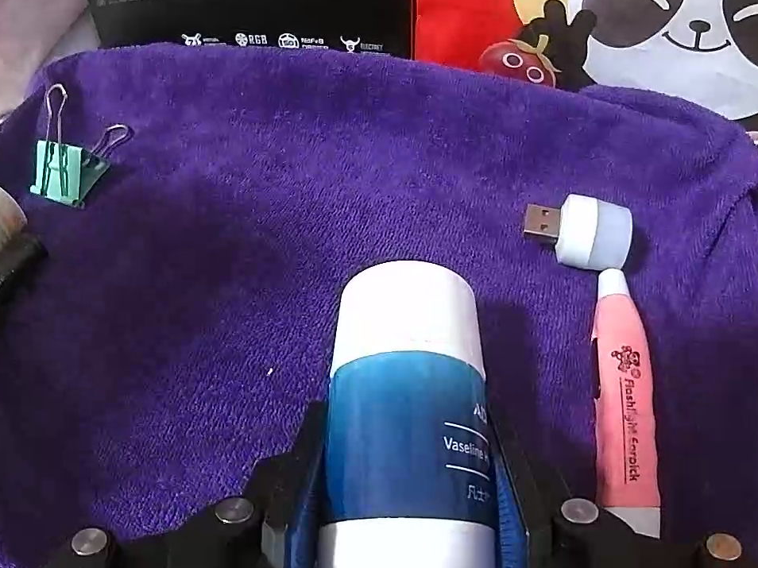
| the white USB light width (real) (cm) | 2 |
| nearer to lens (the Vaseline tube / the white USB light) | Vaseline tube |
| sensor-to-pink earpick distance (cm) | 12 |
